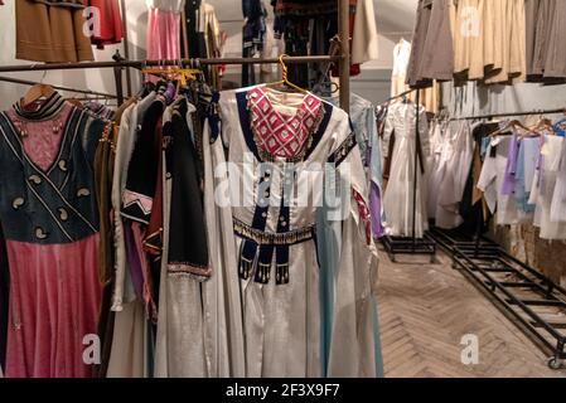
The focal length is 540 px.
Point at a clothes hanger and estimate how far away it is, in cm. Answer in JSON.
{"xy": [285, 78], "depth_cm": 207.1}
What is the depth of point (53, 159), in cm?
204.2
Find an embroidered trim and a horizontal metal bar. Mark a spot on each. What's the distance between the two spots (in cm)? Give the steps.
Embroidered trim: pixel (274, 236), depth ≈ 206.4 cm
Horizontal metal bar: pixel (509, 115), depth ≈ 440.6 cm
Difference in the image plane ≈ 205.2 cm
Depth difference = 440.6 - 206.4 = 234.2 cm
Straight-line distance = √(difference in the image plane² + depth difference²) = √(205.2² + 234.2²) = 311.4 cm
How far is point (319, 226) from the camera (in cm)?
213.3
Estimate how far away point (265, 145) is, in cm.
205.8
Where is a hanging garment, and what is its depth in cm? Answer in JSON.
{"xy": [291, 234], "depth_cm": 207.4}
